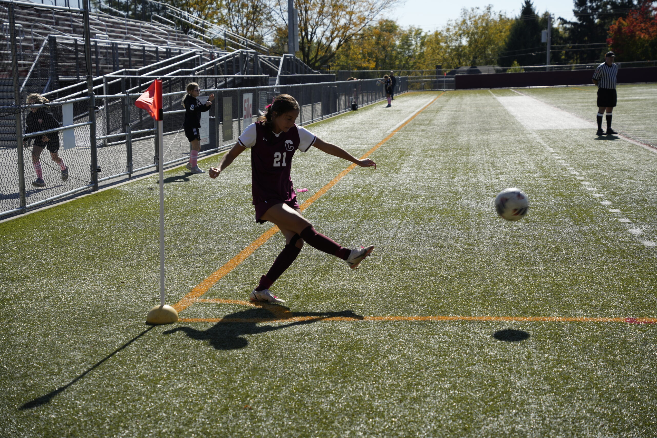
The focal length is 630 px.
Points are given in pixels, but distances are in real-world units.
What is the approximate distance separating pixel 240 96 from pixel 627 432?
597 inches

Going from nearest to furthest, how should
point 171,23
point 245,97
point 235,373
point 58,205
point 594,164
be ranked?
point 235,373
point 58,205
point 594,164
point 245,97
point 171,23

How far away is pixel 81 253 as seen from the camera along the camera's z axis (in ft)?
21.6

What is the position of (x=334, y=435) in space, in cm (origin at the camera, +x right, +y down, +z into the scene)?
(3, 105, 303)

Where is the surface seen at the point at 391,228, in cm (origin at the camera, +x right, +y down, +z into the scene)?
(76, 12, 759)

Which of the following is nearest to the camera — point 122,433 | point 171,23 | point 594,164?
point 122,433

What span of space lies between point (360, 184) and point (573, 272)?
17.9ft

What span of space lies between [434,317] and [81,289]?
3016mm

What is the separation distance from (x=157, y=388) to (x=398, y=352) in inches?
58.4

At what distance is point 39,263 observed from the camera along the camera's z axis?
6.24m

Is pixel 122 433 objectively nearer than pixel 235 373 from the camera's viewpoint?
Yes

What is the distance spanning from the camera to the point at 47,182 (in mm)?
10109

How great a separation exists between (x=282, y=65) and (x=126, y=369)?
34.0 m

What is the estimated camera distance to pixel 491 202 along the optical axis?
29.5 feet

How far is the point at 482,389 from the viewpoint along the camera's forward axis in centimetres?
346

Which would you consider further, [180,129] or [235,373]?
[180,129]

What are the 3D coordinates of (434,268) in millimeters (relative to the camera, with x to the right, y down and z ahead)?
(999, 470, 5906)

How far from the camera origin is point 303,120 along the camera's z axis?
76.9 feet

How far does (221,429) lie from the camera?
10.2 ft

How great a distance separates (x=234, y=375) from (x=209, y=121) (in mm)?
12754

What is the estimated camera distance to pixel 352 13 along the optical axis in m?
53.7

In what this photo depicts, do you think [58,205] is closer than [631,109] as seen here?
Yes

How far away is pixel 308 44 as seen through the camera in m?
54.7
